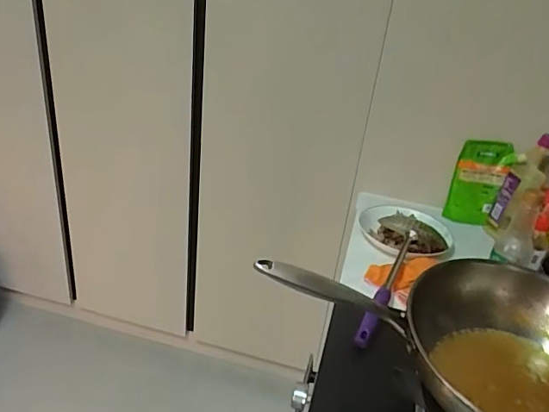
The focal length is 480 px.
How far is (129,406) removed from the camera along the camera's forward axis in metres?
1.491

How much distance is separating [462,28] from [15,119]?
93.1 cm

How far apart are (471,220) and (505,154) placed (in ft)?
0.567

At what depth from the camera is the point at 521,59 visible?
95.2 cm

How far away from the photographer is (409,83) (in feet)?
3.123

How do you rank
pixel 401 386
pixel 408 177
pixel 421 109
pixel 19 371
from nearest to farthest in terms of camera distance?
pixel 401 386 < pixel 421 109 < pixel 408 177 < pixel 19 371

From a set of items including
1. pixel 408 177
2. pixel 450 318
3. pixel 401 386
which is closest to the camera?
pixel 450 318

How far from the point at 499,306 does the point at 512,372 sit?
0.098m

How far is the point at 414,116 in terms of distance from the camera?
1056 millimetres

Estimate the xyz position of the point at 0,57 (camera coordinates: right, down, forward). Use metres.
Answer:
(-0.543, -0.295, 0.936)

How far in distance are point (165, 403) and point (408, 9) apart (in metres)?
1.326

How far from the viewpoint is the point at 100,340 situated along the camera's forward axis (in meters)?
1.762

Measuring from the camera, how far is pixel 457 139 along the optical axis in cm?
112.2

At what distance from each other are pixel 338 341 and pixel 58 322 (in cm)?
152.7

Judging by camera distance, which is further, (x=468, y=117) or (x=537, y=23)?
(x=468, y=117)

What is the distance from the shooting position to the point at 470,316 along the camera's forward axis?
0.710 m

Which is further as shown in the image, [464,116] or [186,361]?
[186,361]

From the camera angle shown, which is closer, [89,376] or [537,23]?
[537,23]

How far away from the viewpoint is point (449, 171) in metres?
1.200

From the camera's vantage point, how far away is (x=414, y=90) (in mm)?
976

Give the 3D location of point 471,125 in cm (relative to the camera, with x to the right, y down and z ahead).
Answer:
(43.6, -17.8, 109.1)

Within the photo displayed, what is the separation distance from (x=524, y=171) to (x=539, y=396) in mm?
574

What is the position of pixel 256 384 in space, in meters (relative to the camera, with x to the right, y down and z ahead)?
(-0.056, 0.549, 1.485)
